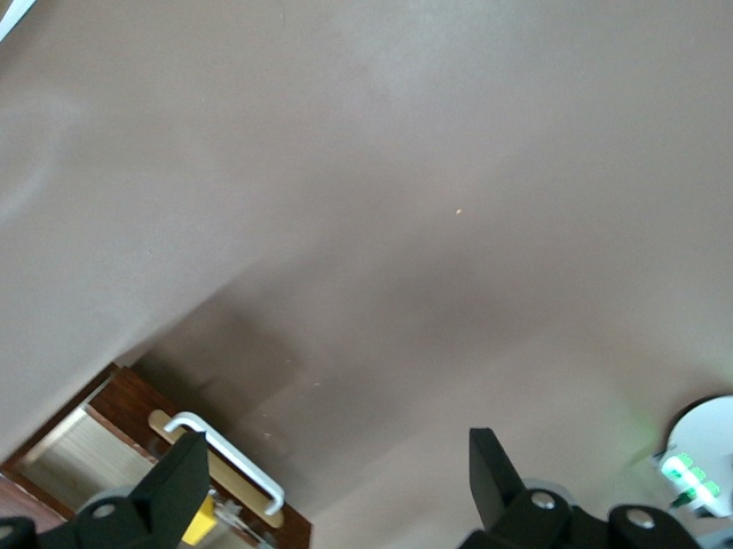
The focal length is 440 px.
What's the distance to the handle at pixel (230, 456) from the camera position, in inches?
19.9
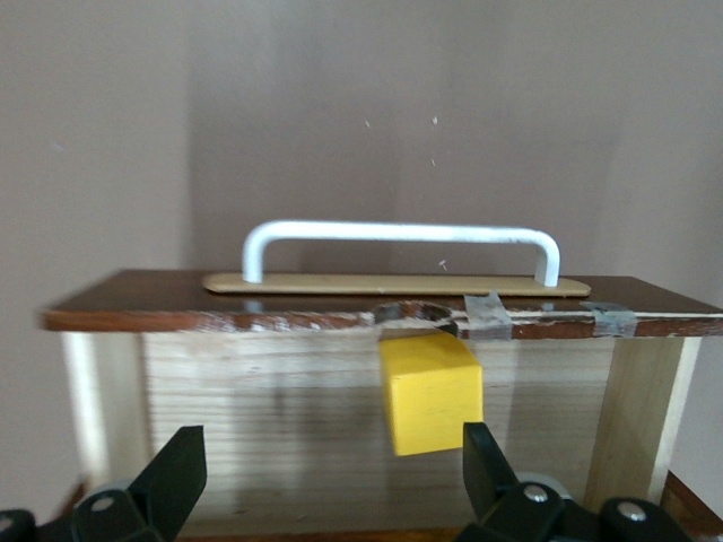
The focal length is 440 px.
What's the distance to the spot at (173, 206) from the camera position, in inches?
13.7
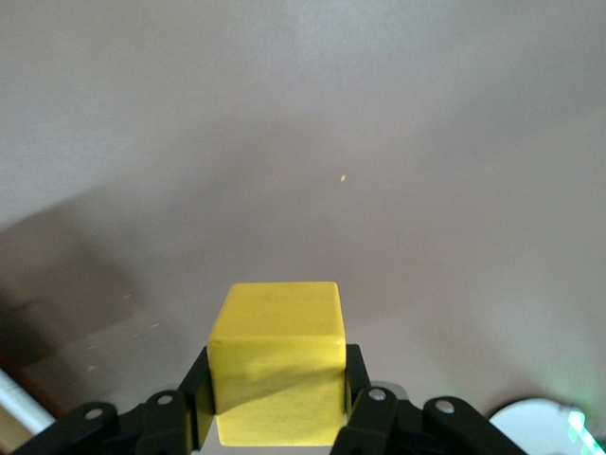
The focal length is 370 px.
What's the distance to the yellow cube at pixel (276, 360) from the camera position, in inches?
5.1
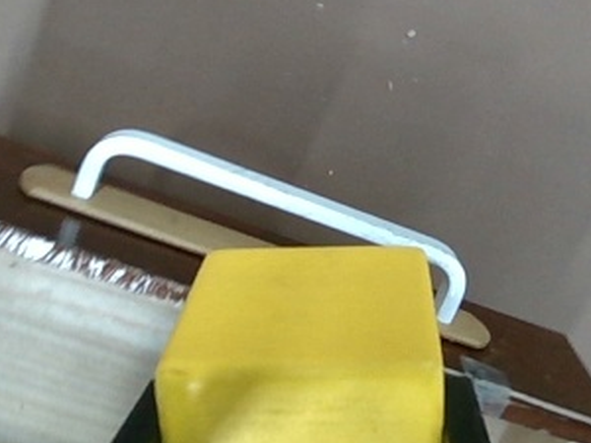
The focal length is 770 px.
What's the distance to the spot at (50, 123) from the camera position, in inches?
17.8
